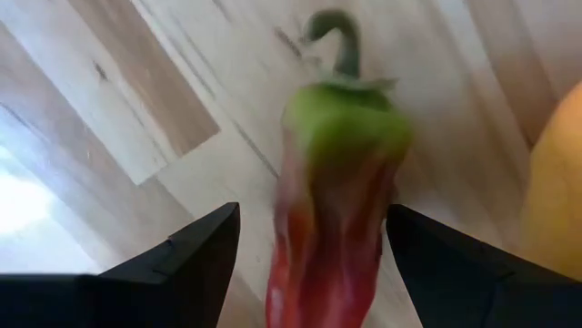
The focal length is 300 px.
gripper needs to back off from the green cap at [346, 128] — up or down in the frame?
Down
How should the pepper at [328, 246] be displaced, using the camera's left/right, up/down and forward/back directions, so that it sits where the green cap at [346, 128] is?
Right 0.4 cm, up 3.7 cm and back 1.1 cm
